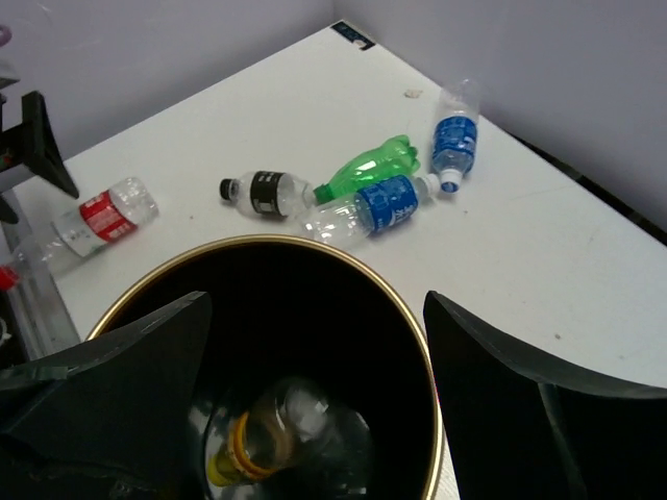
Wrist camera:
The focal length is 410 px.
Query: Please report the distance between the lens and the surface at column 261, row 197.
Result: Around 56.7 cm.
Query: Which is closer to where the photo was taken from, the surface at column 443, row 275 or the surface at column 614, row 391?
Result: The surface at column 614, row 391.
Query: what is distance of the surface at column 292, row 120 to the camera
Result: Around 71.0 cm.
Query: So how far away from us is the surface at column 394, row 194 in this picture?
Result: Around 54.6 cm.
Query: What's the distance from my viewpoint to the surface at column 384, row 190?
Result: Around 54.8 cm.
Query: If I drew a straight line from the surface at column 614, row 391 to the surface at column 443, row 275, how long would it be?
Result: Around 49.7 cm.
